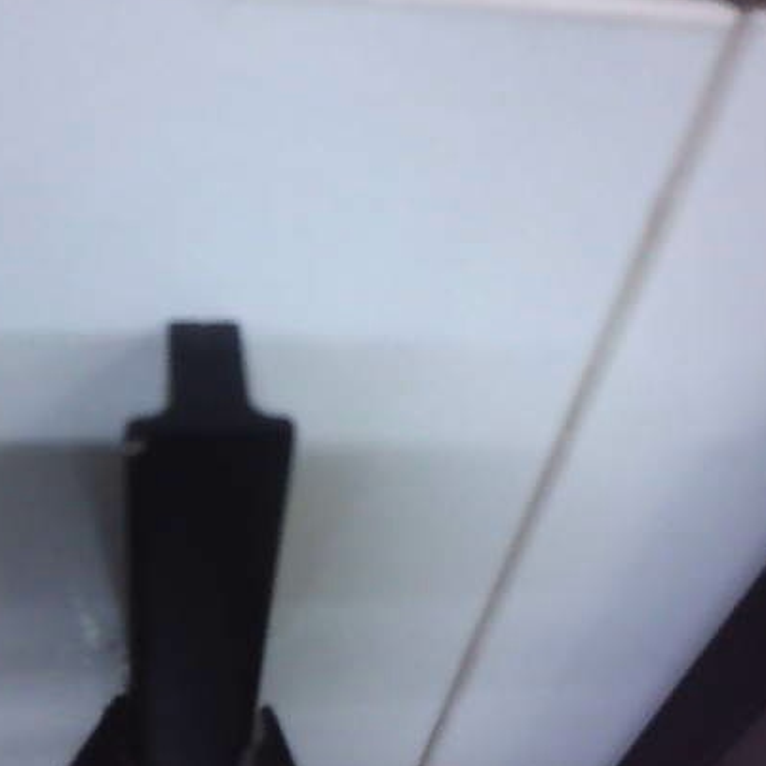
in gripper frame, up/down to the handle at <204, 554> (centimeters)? 2.6 centimetres up
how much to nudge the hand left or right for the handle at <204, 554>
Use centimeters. 0.4 centimetres to the right
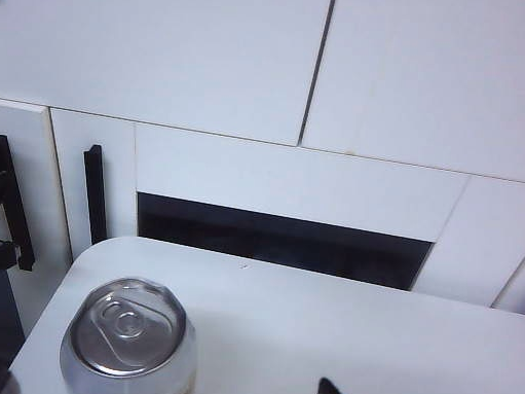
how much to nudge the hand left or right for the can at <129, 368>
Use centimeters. 2.6 centimetres to the left
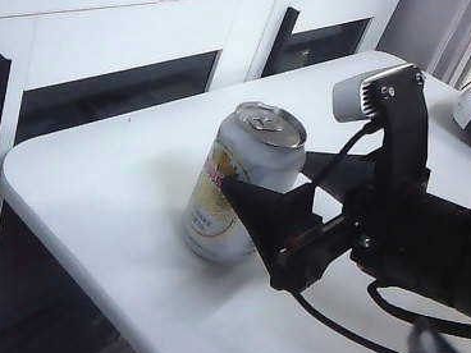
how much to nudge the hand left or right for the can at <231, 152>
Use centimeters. 0.5 centimetres to the right
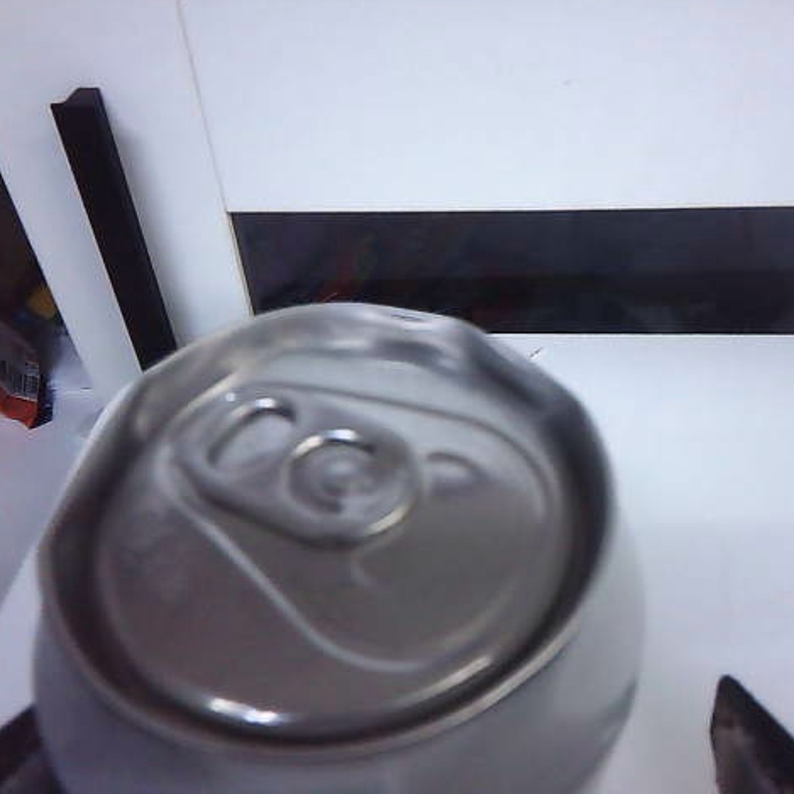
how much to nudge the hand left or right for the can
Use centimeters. 3.2 centimetres to the left
